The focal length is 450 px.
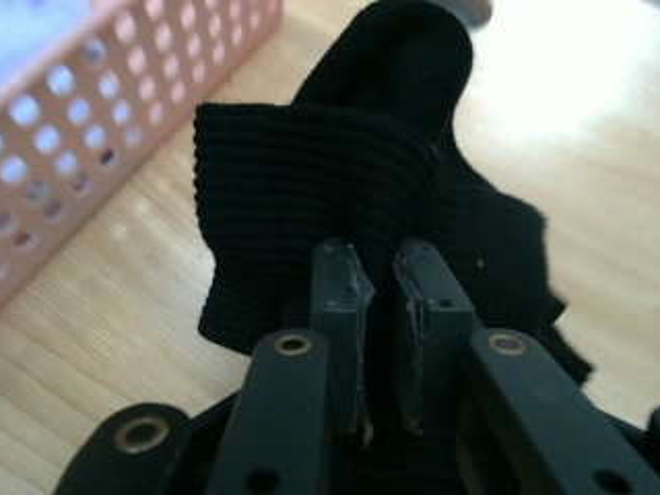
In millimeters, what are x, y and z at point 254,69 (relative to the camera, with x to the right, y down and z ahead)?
(-41, -96, 241)

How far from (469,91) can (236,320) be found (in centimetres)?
18.9

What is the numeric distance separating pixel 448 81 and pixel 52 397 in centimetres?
18.1

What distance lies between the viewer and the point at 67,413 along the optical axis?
0.171 metres

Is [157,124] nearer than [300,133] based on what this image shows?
No

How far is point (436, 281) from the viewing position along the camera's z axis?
8.4 centimetres

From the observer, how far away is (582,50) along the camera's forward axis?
269 mm

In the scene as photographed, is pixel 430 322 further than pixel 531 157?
No

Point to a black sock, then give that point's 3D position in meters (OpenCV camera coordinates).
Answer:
[359, 176], at (0.006, -0.015, 0.097)

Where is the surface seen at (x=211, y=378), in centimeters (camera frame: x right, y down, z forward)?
(-4.8, 5.3, 18.1)

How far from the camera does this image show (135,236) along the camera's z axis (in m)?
0.200

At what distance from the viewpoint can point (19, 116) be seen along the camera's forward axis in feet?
0.453

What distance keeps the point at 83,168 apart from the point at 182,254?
0.171 feet

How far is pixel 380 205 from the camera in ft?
0.319

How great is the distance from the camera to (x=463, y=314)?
0.245 feet

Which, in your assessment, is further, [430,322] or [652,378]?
[652,378]

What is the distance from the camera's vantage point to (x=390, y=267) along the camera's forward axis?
0.098 metres
